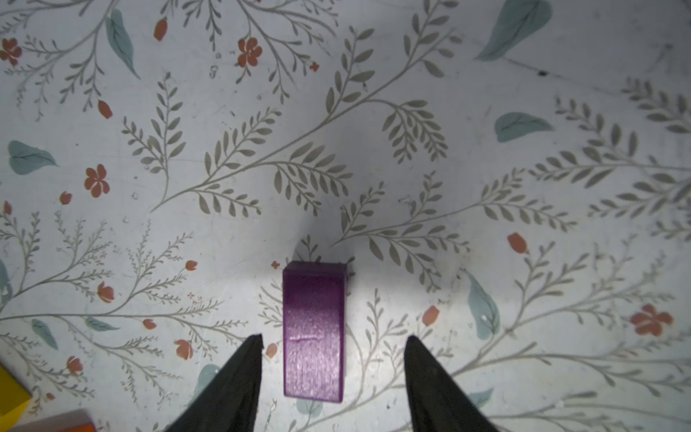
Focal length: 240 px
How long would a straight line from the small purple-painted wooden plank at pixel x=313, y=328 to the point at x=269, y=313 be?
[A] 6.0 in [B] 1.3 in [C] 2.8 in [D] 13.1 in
[B]

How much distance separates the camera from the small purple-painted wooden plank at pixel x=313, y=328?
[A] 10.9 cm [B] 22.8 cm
[A]

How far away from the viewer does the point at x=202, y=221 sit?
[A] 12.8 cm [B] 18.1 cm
[A]

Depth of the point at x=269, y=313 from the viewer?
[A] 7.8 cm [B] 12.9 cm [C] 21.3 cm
[B]

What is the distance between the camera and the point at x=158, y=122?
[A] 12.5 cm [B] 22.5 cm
[A]

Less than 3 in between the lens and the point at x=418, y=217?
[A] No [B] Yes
[A]

